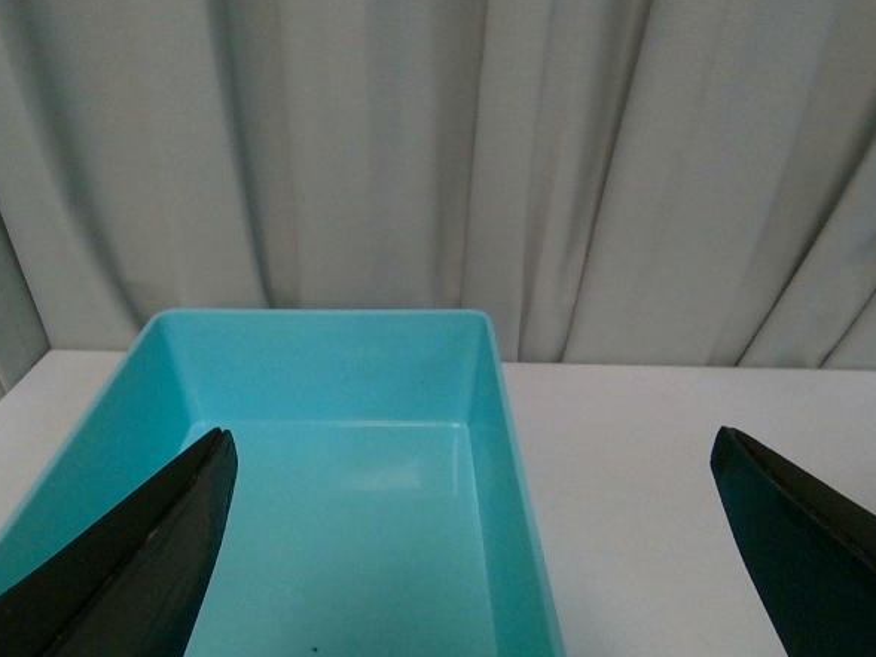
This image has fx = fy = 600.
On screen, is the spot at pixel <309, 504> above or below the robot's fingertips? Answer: below
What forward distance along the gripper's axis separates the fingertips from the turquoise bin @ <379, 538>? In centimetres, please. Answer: 17.6
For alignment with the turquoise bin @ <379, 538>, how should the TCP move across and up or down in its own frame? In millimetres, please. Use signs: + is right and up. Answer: (-29, -246)
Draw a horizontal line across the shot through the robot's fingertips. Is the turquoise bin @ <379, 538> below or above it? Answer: below
